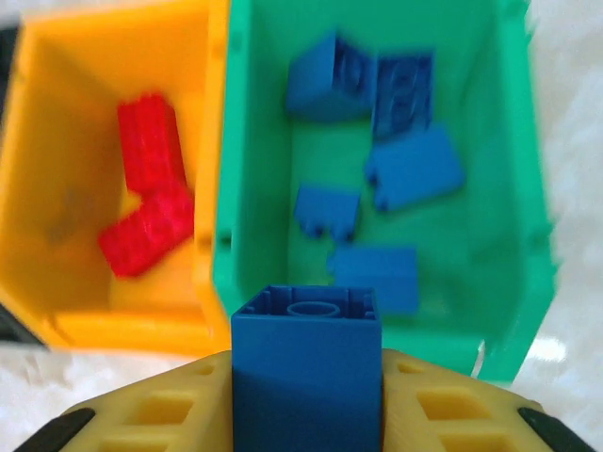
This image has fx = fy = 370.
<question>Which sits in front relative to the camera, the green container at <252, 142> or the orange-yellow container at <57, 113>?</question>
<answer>That's the green container.</answer>
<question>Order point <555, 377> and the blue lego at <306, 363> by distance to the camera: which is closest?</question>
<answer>It looks like the blue lego at <306, 363> is nearer.</answer>
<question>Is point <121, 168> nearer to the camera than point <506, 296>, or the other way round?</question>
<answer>That would be point <506, 296>.</answer>
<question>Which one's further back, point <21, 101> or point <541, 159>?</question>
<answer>My answer is point <21, 101>.</answer>
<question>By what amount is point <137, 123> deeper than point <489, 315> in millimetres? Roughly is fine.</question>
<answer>That's about 81 mm.</answer>
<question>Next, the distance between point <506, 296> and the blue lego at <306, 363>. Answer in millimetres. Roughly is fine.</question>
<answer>97 mm</answer>
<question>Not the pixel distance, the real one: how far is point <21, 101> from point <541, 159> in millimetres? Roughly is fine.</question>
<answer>Approximately 237 mm.</answer>
